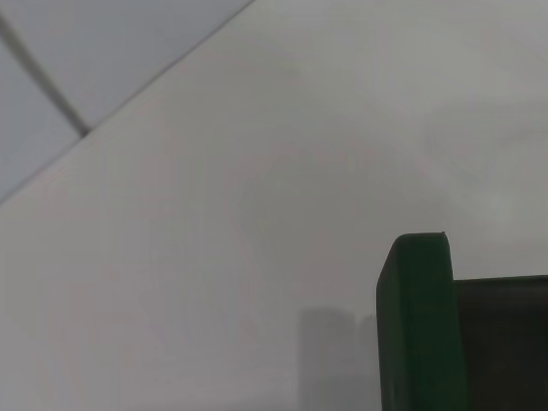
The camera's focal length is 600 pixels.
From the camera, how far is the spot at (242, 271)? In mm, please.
354 mm
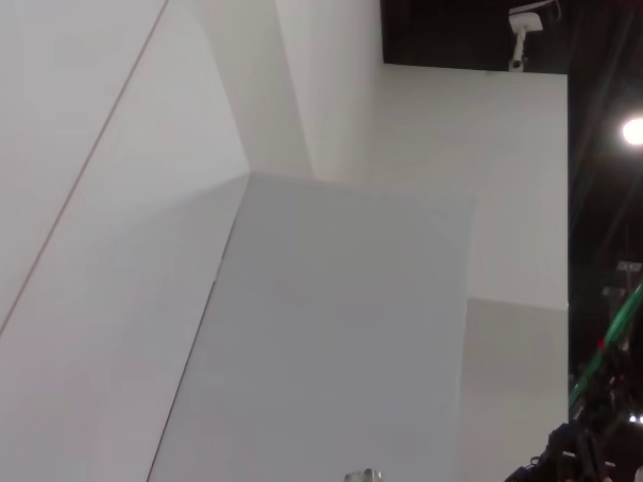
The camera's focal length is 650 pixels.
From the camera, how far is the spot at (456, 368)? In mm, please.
948 mm
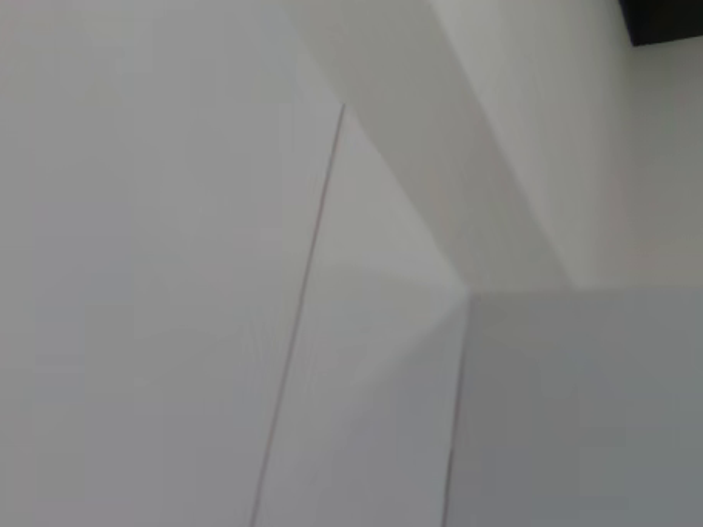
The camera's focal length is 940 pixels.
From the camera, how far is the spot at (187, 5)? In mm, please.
740 mm
